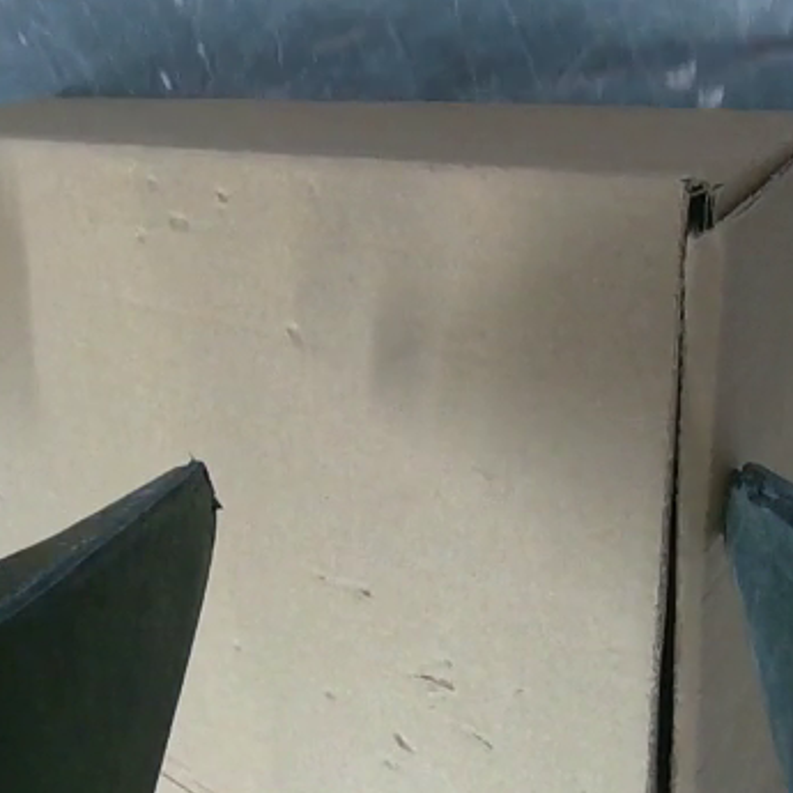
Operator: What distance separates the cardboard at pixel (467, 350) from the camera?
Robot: Around 14.7 centimeters.
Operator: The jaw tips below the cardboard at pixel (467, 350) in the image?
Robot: Yes.
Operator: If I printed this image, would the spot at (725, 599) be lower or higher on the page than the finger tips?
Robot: Lower.
